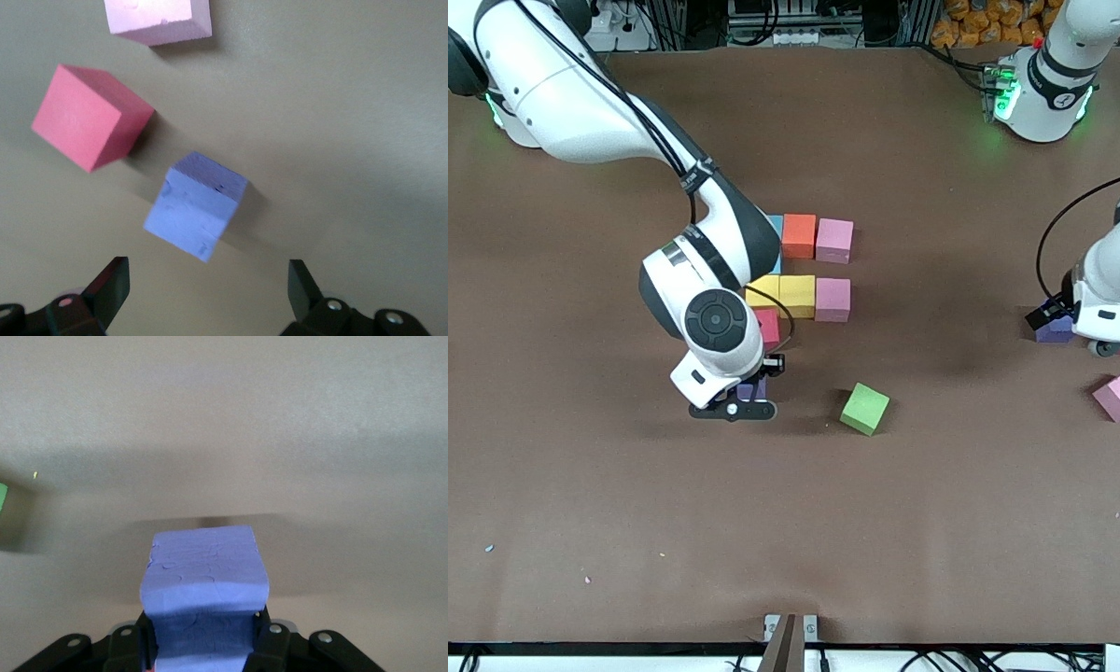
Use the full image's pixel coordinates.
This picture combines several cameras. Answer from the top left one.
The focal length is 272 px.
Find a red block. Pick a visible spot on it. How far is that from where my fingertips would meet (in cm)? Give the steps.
Where the fingertips would meet: pixel (209, 273), depth ~ 16.4 cm
Red block: pixel (87, 115), depth ~ 20.5 cm
Forward = object depth - fingertip depth = 20.5 - 16.4 = 4.1 cm
Right of the fingertips ~ -9.5 cm
Down from the fingertips ~ -10.4 cm
Total distance = sqrt(forward**2 + right**2 + down**2) = sqrt(4.1**2 + (-9.5)**2 + (-10.4)**2) = 14.7 cm
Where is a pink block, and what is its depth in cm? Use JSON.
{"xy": [157, 16], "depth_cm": 17.7}
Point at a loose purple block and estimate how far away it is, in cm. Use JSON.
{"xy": [197, 205], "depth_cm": 20.9}
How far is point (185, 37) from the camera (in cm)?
22.0
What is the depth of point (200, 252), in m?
0.22
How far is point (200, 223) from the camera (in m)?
0.21
